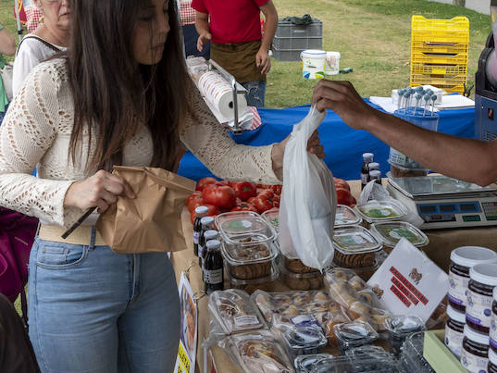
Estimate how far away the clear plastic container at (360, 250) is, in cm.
310.4
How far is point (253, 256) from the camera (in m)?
3.023
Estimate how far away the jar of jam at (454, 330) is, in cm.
141.4
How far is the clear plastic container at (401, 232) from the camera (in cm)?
332.4
